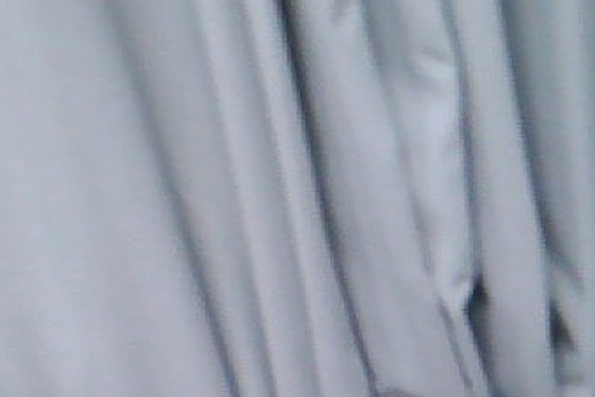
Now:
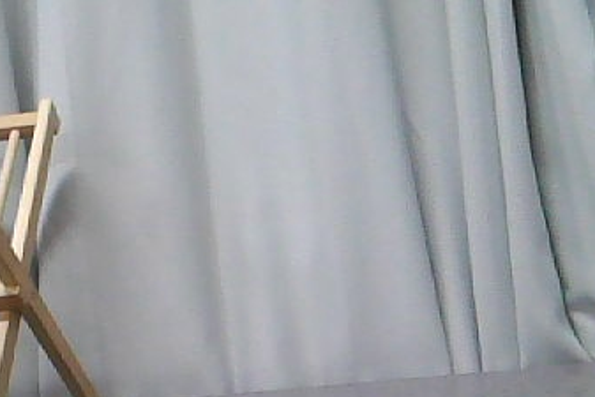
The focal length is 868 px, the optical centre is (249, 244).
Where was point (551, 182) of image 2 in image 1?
[350, 269]
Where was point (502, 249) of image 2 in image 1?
[302, 352]
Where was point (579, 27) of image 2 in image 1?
[373, 101]
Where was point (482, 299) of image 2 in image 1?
out of view
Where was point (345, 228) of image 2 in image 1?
[118, 351]
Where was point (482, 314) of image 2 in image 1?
out of view
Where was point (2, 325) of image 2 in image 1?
out of view
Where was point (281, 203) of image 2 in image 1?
[35, 322]
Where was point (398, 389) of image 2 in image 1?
out of view
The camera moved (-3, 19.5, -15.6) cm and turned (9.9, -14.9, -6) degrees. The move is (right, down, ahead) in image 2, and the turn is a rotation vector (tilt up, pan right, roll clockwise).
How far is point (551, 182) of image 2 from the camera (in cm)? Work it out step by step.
Match in image 1: (350, 269)
Lens distortion: small
With the camera's turn undone = (350, 269) rotated by (-9.9, 14.9, 6) degrees = (585, 453)
Parallax in y = 453 − 182 = 271 px
Pixels from centre = 453 − 244 = 209 px
Depth = (focal length × move down − pixels from centre × move ahead) ÷ parallax = (868 × 19.5 − 209 × (-15.6)) ÷ 271 = (16926 − (-3260.4)) ÷ 271 = 20186.4 ÷ 271 = 74.5 cm
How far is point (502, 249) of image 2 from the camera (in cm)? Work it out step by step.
Match in image 1: (302, 352)
Lens distortion: small
With the camera's turn undone = (302, 352) rotated by (-9.9, 14.9, 6) degrees = (523, 538)
Parallax in y = 538 − 249 = 289 px
Pixels from centre = 538 − 244 = 294 px
Depth = (focal length × move down − pixels from centre × move ahead) ÷ parallax = (868 × 19.5 − 294 × (-15.6)) ÷ 289 = (16926 − (-4586.4)) ÷ 289 = 21512.4 ÷ 289 = 74.4 cm
